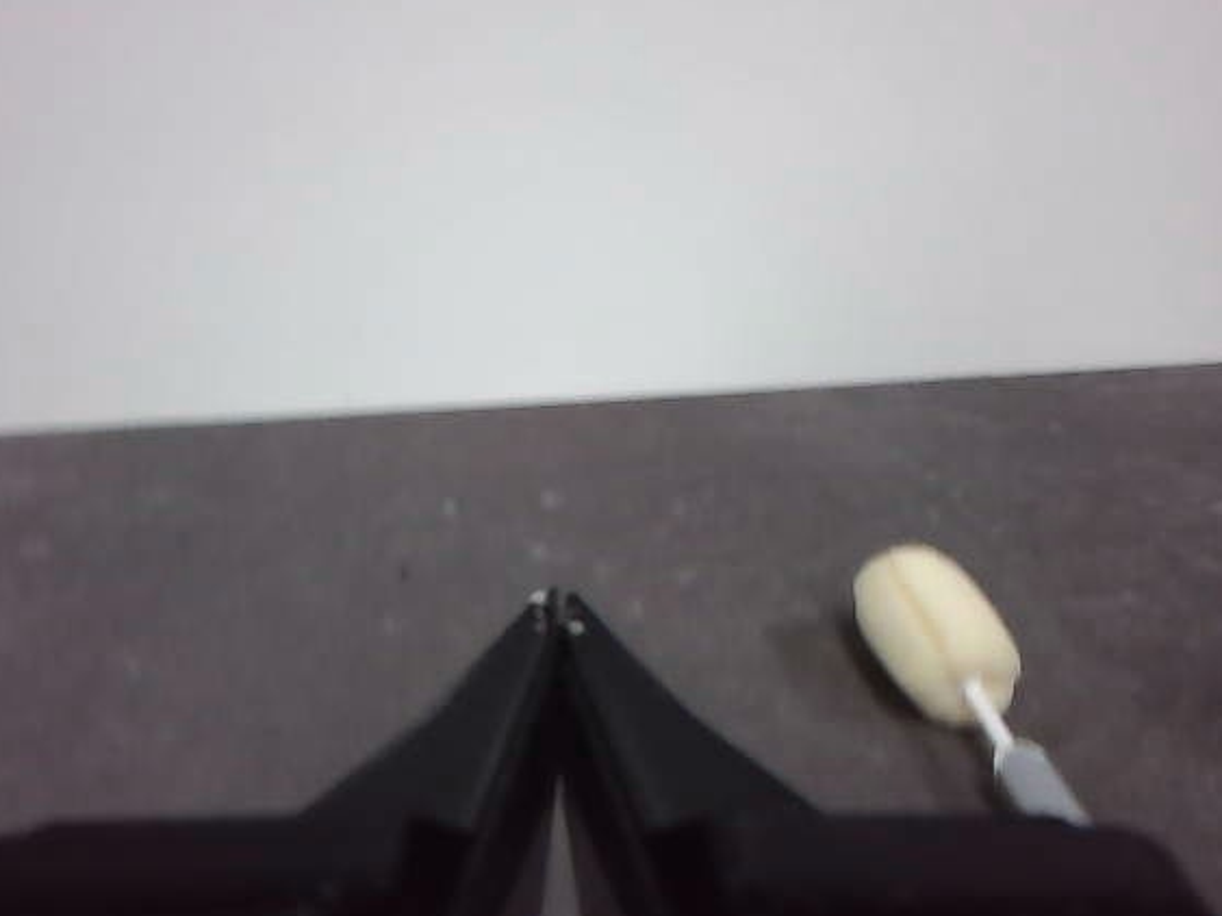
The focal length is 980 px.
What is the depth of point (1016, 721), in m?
0.413
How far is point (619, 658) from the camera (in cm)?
11.0
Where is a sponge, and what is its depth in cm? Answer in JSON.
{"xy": [927, 621], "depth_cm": 41.1}
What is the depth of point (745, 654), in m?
0.460
